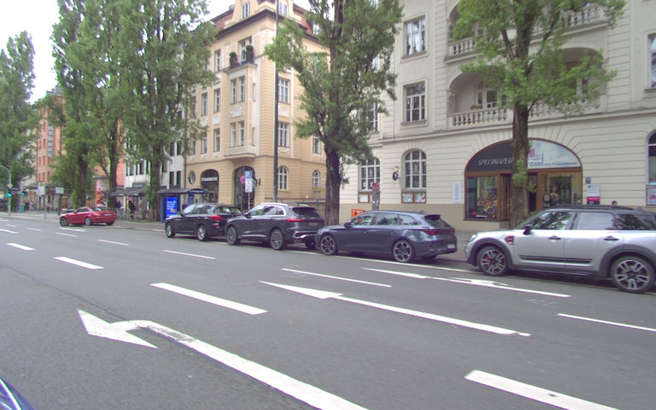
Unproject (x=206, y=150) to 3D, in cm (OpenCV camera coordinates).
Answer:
(-1379, -604, 4760)

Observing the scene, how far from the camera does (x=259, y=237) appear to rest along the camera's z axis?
15.3m

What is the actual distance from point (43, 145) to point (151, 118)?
188 ft

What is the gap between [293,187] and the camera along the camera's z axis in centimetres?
3878

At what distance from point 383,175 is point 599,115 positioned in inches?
514

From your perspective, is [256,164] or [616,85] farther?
[256,164]

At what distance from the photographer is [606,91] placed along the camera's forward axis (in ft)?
58.5

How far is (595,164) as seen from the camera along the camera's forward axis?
59.5 feet

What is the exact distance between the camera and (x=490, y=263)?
9.31 m

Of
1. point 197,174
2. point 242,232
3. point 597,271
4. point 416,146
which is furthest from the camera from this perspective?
point 197,174

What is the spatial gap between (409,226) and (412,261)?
37.1 inches

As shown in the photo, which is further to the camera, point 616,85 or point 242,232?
point 616,85

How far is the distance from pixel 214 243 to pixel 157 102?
20348 millimetres

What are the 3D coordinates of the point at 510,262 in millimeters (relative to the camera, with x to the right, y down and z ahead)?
(4043, 1226, 9132)

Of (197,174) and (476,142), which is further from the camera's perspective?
(197,174)

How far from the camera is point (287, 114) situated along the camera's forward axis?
38.2 m

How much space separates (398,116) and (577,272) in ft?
60.4

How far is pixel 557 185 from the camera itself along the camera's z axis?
797 inches

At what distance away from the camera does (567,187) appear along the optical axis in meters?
20.2

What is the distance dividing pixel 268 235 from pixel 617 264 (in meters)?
10.5

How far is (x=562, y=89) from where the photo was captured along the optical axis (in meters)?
13.0

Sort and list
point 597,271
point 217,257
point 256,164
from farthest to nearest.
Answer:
1. point 256,164
2. point 217,257
3. point 597,271

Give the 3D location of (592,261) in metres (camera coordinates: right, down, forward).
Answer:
(5.19, 1.08, 8.03)
